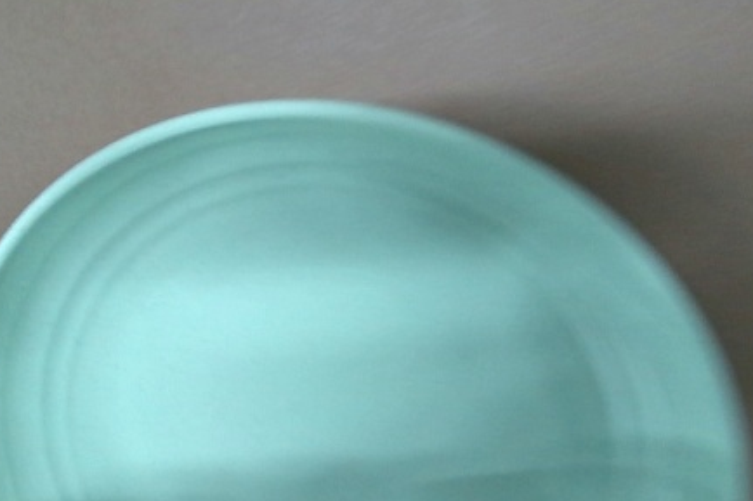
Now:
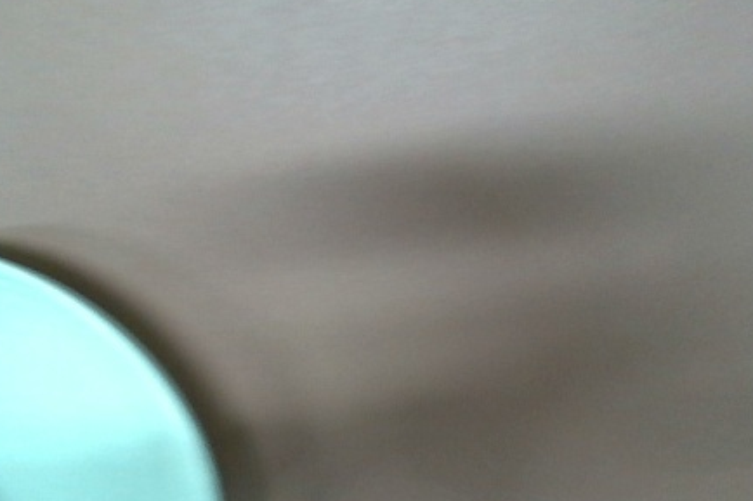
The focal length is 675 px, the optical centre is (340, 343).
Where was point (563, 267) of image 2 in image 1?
out of view
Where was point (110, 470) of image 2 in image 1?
[499, 474]
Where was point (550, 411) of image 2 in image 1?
out of view
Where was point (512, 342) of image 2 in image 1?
out of view
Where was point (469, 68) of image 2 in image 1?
out of view
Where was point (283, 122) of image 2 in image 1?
out of view
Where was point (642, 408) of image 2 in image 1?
out of view
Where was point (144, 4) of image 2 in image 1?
out of view
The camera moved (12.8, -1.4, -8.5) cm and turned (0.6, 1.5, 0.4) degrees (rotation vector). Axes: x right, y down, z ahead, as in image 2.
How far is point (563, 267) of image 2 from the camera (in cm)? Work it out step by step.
Same point in image 1: out of view, so can't triangulate
Depth by eye ≈ 21.7 cm
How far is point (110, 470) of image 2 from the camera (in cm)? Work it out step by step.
Same point in image 1: (499, 474)
Lens distortion: small
With the camera's turn undone = (499, 474) rotated by (-0.6, -1.5, -0.4) degrees = (482, 480)
Shift in x = 482 − 110 = 372 px
Pixels from centre = 482 − 340 = 142 px
Depth = (focal length × move right − pixels from centre × move ahead) / shift = (675 × 12.8 − 142 × (-8.5)) / 372 = (8640 − (-1207)) / 372 = 9847 / 372 = 26.5 cm
